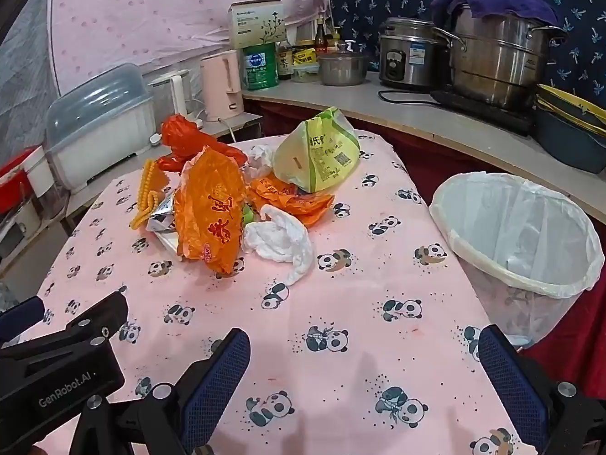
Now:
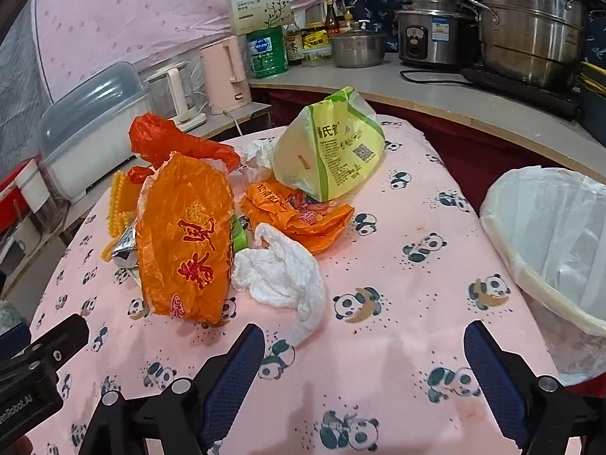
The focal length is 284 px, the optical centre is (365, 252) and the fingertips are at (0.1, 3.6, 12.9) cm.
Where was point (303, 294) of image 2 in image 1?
[297, 248]
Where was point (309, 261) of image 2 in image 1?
[302, 229]
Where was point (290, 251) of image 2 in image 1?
[289, 221]
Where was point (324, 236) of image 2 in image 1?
[311, 216]
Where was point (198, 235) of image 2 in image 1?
[222, 207]
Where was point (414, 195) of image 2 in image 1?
[379, 191]
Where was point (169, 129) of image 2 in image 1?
[195, 129]
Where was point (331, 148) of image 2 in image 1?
[319, 153]
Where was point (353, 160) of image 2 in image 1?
[334, 164]
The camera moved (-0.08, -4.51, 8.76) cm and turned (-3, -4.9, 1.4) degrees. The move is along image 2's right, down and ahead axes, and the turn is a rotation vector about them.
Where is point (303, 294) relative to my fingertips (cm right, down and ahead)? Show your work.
Same point in image 1: (297, 248)
Lens distortion: small
Without the rotation = (297, 248) rotated by (3, 4.9, -1.4) degrees = (322, 235)
Disparity in y = 235 - 294 = -59 px
Pixels from centre = 235 - 252 = -17 px
Depth = (focal length · move down - pixels from centre · move ahead) / disparity = (284 · (-4.51) - (-17) · 8.76) / (-59) = (-1280.84 - (-148.92)) / (-59) = -1131.92 / (-59) = 19.2 cm
Right of the camera = (x - centre x) · depth / focal length = (303 - 365) · 19.2 / 284 = -4.2 cm
Down from the camera = (y - centre y) · depth / focal length = (294 - 252) · 19.2 / 284 = 2.8 cm
Offset = (right, down, depth) - fingertips = (-4.2, 2.8, 19.2) - (0.1, 3.6, 12.9) = (-4.3, -0.8, 6.3) cm
Between the fingers? no
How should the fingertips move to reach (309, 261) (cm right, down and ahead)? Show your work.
Same point in image 1: (302, 229)
Lens distortion: small
Without the rotation = (302, 229) rotated by (3, 4.9, -1.4) degrees = (326, 216)
Disparity in y = 216 - 261 = -45 px
Pixels from centre = 216 - 252 = -36 px
Depth = (focal length · move down - pixels from centre · move ahead) / disparity = (284 · (-4.51) - (-36) · 8.76) / (-45) = (-1280.84 - (-315.36)) / (-45) = -965.48 / (-45) = 21.5 cm
Right of the camera = (x - centre x) · depth / focal length = (309 - 365) · 21.5 / 284 = -4.2 cm
Down from the camera = (y - centre y) · depth / focal length = (261 - 252) · 21.5 / 284 = 0.7 cm
Offset = (right, down, depth) - fingertips = (-4.2, 0.7, 21.5) - (0.1, 3.6, 12.9) = (-4.3, -2.9, 8.6) cm
Between the fingers? no
